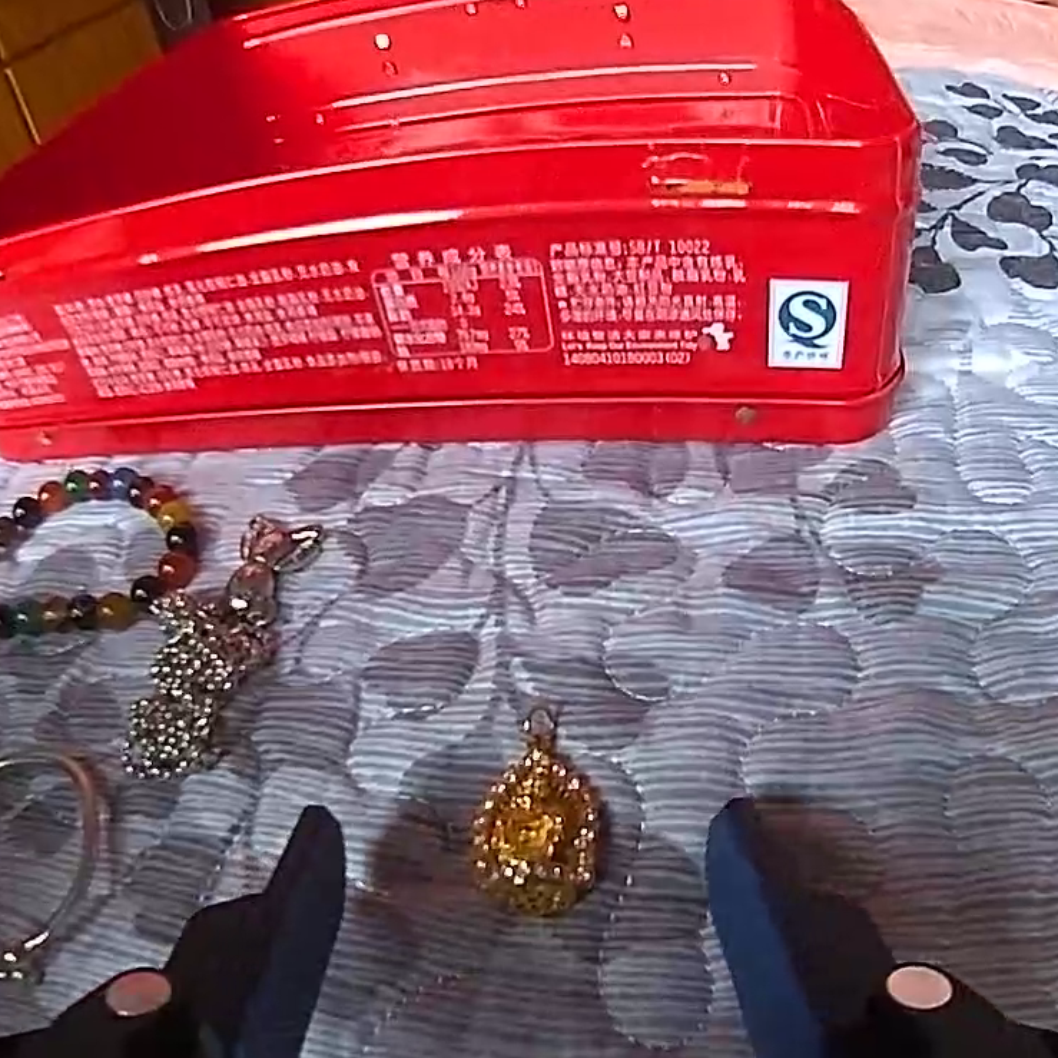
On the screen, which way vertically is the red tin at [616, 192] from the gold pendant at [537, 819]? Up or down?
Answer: Up.
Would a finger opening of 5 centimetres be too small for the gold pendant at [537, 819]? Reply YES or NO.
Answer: NO.
